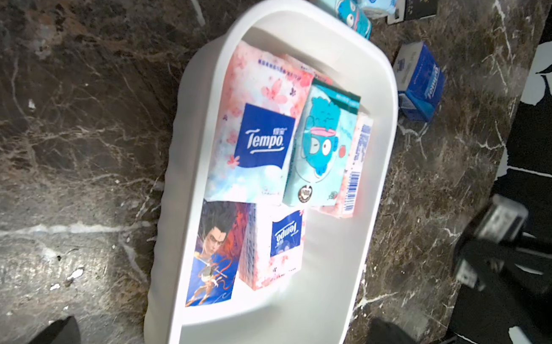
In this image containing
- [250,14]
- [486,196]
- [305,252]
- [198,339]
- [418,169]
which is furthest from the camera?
[486,196]

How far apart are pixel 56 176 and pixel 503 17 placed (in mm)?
658

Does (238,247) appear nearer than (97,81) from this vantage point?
No

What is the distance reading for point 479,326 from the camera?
748 mm

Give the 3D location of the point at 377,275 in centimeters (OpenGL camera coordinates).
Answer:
(13.5, -13.4, -42.0)

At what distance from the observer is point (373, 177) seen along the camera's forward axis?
22.5cm

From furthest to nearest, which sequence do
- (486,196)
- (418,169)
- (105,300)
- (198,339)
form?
(486,196) > (418,169) > (198,339) > (105,300)

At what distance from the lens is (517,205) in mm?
227

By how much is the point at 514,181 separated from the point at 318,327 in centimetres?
71.9

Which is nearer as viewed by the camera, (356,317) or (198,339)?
(198,339)

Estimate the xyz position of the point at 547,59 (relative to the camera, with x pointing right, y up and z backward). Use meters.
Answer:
(0.594, 0.235, -0.749)

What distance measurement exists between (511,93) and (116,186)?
29.40 inches

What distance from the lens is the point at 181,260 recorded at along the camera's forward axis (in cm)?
12.2

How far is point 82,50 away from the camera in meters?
0.133

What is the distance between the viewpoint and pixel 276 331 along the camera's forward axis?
25.0 cm

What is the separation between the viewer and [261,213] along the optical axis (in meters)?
0.194

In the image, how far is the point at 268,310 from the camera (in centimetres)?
25.9

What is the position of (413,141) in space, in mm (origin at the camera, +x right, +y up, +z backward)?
(173, 37, -406)

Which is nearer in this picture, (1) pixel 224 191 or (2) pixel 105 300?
(1) pixel 224 191

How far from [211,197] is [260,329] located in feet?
0.533

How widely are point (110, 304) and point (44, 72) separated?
5.29 inches

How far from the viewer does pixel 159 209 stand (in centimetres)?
18.0

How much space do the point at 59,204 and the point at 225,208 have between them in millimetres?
93
